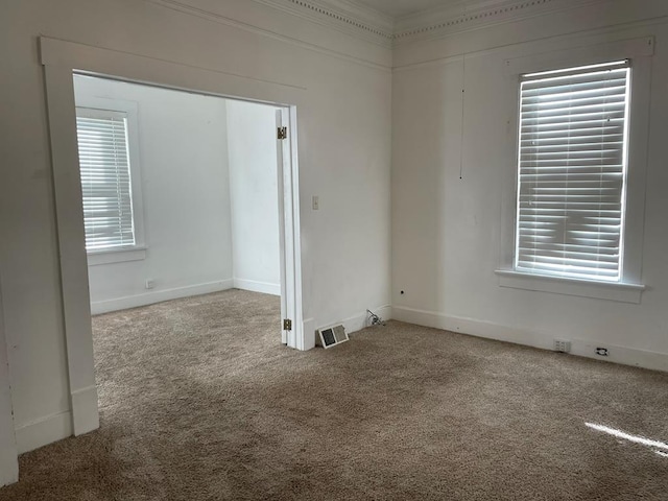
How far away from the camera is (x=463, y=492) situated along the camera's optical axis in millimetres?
2254

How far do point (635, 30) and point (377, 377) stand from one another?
3175mm

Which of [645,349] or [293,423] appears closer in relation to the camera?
[293,423]

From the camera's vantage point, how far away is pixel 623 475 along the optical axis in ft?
7.83

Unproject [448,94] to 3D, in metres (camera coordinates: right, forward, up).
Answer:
(1.07, 4.54, 1.46)

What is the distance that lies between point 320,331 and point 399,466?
6.39ft

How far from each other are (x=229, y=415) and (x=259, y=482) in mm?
776

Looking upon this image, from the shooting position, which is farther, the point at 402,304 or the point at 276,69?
the point at 402,304

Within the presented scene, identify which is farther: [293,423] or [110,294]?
[110,294]

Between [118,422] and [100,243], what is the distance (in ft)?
10.7

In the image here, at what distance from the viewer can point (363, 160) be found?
4.73 meters

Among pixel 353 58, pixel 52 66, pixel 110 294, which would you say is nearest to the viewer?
pixel 52 66

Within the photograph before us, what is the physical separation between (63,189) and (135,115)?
357cm

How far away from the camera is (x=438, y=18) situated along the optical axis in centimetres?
449

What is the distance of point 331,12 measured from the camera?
4.20 m

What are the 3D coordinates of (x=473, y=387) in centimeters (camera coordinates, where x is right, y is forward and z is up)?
(98, 342, -97)

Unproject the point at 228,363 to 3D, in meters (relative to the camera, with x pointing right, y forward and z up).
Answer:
(-0.86, 3.96, -0.92)

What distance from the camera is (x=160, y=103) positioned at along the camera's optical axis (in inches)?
241

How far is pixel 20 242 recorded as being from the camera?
2.58 metres

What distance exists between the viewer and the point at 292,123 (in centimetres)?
405

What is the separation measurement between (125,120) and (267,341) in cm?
332

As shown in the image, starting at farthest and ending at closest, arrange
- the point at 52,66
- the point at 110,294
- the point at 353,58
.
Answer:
the point at 110,294, the point at 353,58, the point at 52,66

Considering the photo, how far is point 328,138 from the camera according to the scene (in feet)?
14.2
